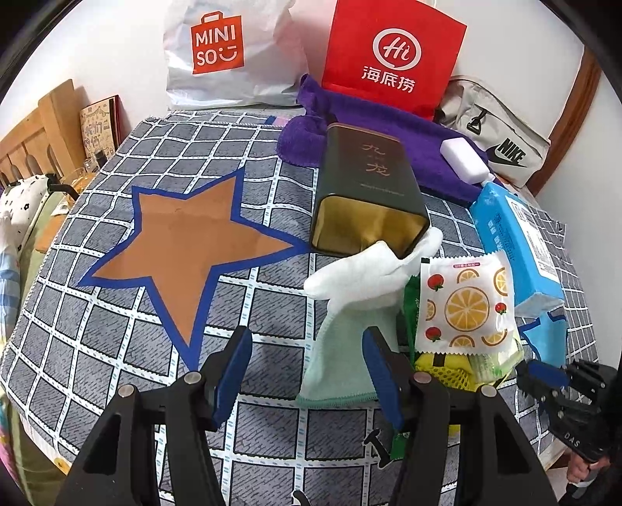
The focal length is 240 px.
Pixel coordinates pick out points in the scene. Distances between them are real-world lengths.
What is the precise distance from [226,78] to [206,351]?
1.199 ft

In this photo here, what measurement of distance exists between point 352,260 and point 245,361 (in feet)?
0.291

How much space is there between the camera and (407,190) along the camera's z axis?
15.5 cm

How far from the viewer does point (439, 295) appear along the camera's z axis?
0.129 m

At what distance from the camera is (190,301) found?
5.97 inches

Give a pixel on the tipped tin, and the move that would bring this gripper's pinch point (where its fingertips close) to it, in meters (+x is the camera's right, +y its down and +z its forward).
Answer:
(366, 191), offset (0.038, -0.086, 0.015)

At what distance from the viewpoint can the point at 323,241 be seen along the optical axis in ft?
0.596

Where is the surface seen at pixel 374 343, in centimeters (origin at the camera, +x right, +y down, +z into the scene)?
(2.9, 3.2, 9.8)

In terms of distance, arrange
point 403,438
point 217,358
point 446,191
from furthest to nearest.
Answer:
point 446,191 > point 403,438 > point 217,358

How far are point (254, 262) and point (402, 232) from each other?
11.1 centimetres

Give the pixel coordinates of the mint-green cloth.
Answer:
(342,358)

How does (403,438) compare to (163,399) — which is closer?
(163,399)

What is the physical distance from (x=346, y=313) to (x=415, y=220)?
0.078 meters

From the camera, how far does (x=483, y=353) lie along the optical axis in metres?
0.105

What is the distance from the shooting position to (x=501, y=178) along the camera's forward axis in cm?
38.8

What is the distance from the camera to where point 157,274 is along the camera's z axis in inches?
6.19

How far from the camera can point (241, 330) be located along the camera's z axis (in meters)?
0.107

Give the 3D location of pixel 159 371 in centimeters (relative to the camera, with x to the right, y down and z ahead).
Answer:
(-9.5, 6.6, 12.4)

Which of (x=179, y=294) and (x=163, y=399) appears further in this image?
(x=179, y=294)
